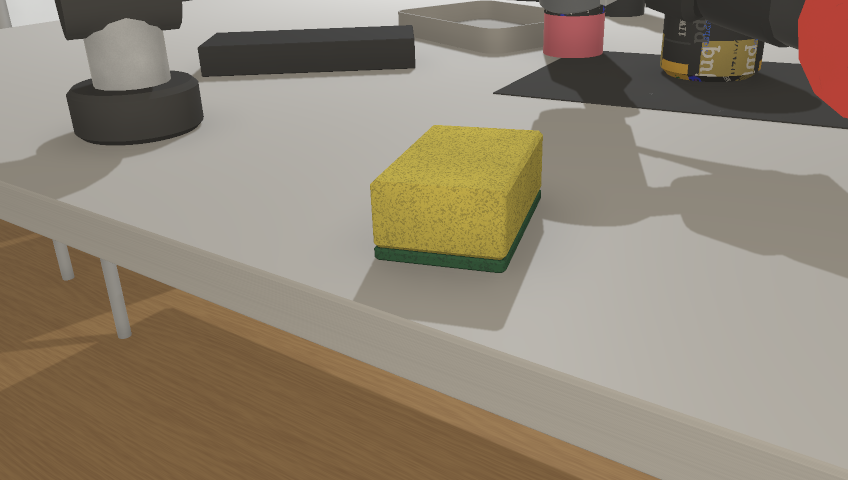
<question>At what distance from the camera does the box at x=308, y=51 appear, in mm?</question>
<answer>The camera sees the box at x=308, y=51 at a depth of 724 mm.</answer>
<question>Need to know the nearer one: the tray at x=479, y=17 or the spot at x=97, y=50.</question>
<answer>Of the two, the tray at x=479, y=17 and the spot at x=97, y=50, the one nearest the camera is the spot at x=97, y=50.</answer>
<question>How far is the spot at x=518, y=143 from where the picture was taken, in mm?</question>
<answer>The image puts the spot at x=518, y=143 at a depth of 376 mm.</answer>
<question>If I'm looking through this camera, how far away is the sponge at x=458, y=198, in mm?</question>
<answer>The camera sees the sponge at x=458, y=198 at a depth of 322 mm.</answer>
